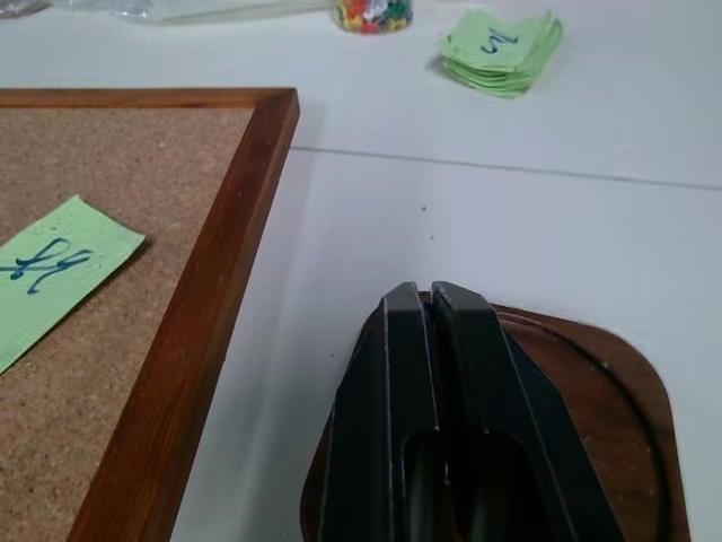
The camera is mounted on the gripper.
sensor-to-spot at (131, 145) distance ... 21.5 cm
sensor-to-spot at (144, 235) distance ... 17.1 cm
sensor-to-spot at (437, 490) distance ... 6.1 cm
